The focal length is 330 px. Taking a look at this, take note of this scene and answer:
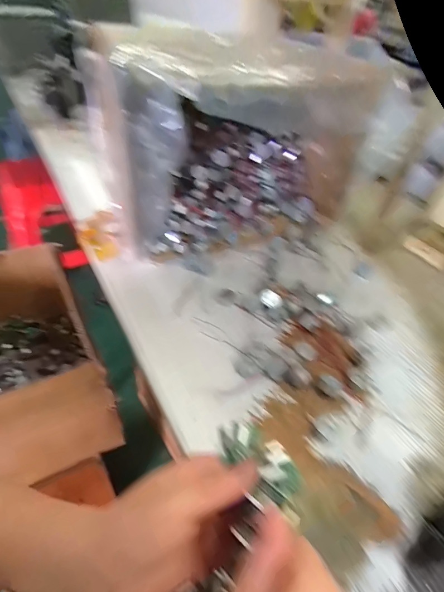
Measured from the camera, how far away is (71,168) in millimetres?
1312

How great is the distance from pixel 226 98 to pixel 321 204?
1.079ft

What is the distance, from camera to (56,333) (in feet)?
2.54

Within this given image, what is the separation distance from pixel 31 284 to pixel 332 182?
0.66 meters

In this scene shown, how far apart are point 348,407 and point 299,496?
11.5 cm

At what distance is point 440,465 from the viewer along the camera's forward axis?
1.094ft

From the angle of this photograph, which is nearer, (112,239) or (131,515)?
(131,515)

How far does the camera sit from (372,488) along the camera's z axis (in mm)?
313

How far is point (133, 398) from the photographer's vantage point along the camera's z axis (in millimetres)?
1147

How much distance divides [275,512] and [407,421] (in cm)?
25.6

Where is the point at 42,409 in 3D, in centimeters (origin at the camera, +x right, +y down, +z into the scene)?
(-26.9, 17.0, 49.3)

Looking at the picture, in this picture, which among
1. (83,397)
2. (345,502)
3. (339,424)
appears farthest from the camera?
(83,397)

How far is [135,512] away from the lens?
19.7 centimetres

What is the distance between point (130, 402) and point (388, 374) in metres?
0.94

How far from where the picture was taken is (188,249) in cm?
54.3

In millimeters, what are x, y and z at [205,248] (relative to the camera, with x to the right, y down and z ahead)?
(-27, -78, 546)

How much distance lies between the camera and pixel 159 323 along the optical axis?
441 mm

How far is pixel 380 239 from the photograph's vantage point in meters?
0.61

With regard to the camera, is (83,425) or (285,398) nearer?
(285,398)

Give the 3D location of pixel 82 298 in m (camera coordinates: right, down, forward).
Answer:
(-0.592, 0.011, 1.399)

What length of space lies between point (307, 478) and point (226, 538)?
5.22 inches

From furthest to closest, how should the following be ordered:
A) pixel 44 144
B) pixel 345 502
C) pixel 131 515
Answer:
pixel 44 144, pixel 345 502, pixel 131 515
